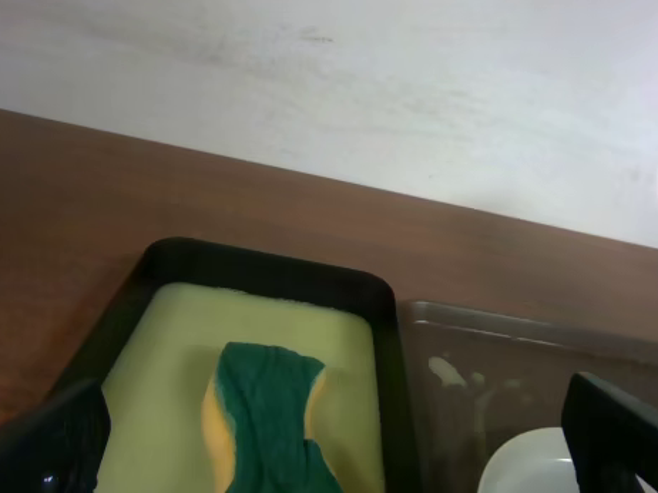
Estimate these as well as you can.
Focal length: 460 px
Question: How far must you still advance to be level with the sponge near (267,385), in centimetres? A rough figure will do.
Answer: Roughly 13 centimetres

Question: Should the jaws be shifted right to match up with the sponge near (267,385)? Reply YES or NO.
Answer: NO

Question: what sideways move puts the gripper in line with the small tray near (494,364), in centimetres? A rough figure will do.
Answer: Right: 13 centimetres

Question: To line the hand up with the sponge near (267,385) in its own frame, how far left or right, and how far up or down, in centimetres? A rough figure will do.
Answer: Left: 4 centimetres; down: 12 centimetres

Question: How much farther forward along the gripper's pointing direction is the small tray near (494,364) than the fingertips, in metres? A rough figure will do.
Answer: Roughly 0.22 metres

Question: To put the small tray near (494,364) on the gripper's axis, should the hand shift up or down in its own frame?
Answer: Down

